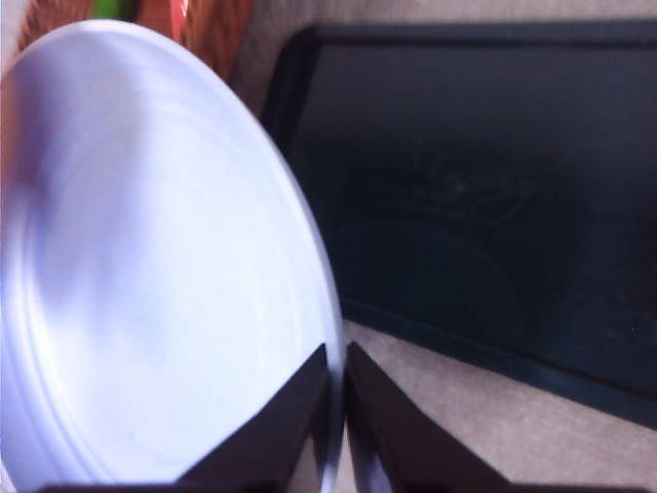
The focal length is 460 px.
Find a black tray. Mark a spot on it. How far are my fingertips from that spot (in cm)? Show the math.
Where the fingertips would meet: at (340, 356), depth ≈ 12.3 cm
Black tray: at (473, 163), depth ≈ 22.9 cm
Ahead = object depth - fingertip depth = 22.9 - 12.3 = 10.6 cm
Right of the fingertips ≈ 6.7 cm
Down from the fingertips ≈ -7.0 cm
Total distance = sqrt(ahead^2 + right^2 + down^2) = sqrt(10.6^2 + 6.7^2 + (-7.0)^2) = 14.4 cm
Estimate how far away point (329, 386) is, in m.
0.10
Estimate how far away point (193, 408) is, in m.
0.17
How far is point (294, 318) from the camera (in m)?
0.14
